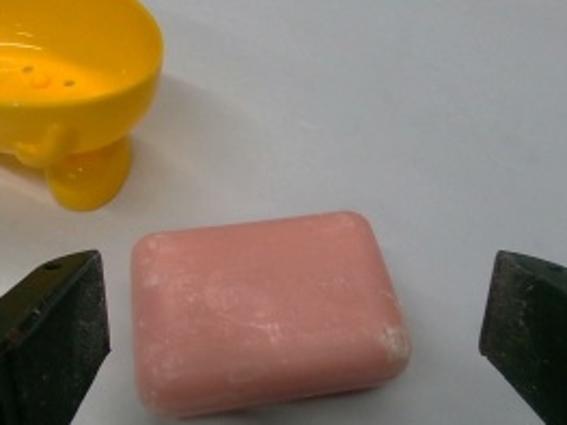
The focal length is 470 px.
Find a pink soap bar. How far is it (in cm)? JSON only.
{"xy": [268, 313], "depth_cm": 13.1}
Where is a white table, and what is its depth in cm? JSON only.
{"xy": [499, 130], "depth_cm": 21.2}
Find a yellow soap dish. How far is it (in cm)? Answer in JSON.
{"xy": [3, 80], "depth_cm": 18.2}
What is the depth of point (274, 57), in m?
0.23
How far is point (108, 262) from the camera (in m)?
0.17
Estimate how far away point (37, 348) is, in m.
0.07
